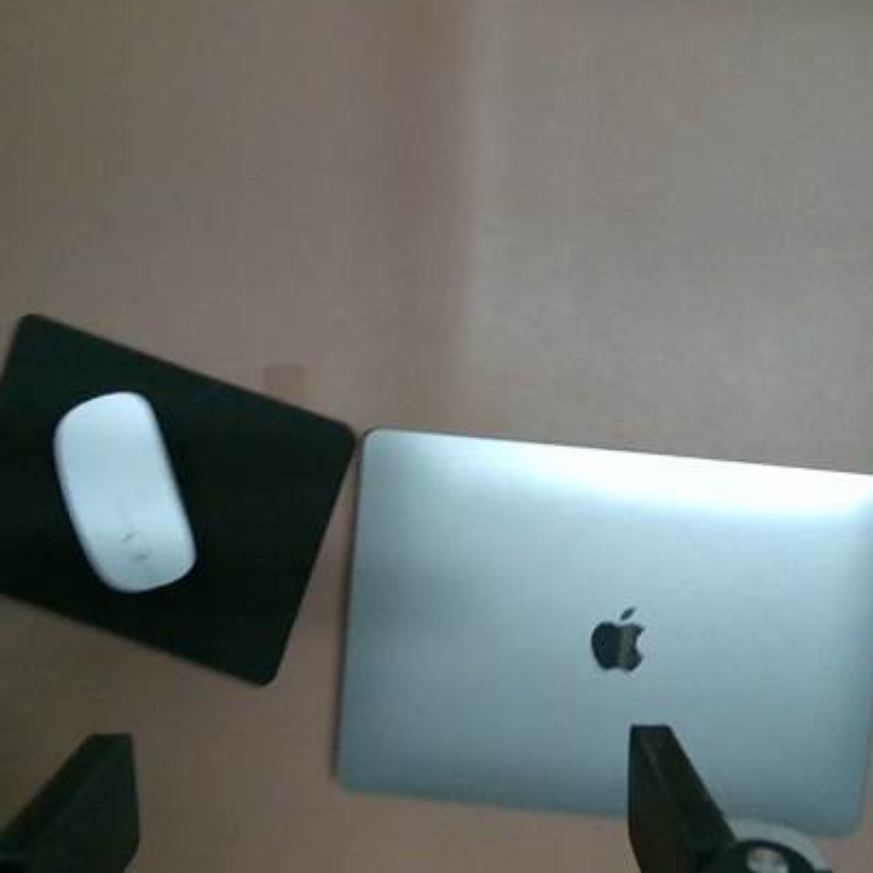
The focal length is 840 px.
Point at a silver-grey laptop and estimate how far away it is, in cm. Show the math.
Position in the image: (555, 594)
Opposite edges: (598, 813), (632, 453)
Span in pixels = √((632 − 598)² + (813 − 453)²) = 362 px
Physical span ≈ 20.9 cm
Depth = focal length × physical span ÷ span in pixels = 840 × 20.9 ÷ 362 = 48.5 cm
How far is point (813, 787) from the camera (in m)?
0.480
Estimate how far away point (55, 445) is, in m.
0.481
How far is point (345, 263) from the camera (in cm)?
47.2
